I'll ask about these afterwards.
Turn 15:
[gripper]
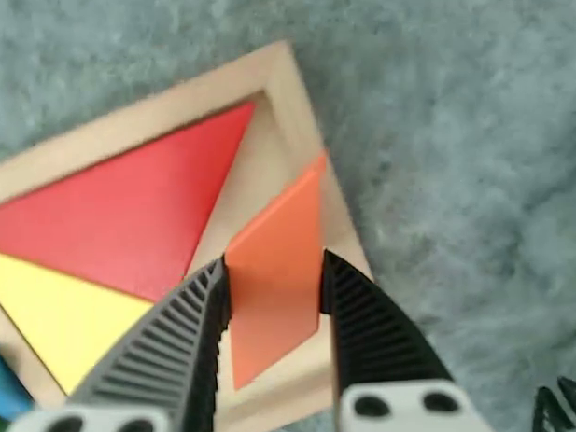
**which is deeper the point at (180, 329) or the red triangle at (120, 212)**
That's the red triangle at (120, 212).

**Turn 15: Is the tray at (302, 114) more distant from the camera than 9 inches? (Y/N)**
N.

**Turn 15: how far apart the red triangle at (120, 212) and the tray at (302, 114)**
Roughly 2.3 inches.

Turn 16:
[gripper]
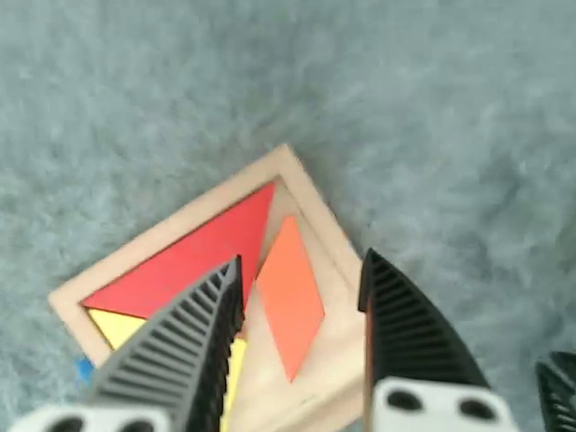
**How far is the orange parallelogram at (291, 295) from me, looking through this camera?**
Estimated at 6.7 inches.

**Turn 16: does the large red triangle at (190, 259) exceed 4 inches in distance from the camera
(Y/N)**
Y.

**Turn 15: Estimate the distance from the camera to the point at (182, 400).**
About 2.9 inches from the camera.

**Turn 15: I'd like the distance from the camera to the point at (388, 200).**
Estimated at 5.2 inches.

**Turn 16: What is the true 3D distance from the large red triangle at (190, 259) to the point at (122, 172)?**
The distance is about 1.7 inches.

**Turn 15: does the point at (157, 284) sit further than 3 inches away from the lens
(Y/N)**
Y.

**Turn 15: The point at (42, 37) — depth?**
Looks like 4.3 inches.

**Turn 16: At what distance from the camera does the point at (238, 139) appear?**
Close to 6.6 inches.

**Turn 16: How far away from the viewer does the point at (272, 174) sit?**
Its depth is about 6.4 inches.

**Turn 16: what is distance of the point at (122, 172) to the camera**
It's 6.5 inches away.

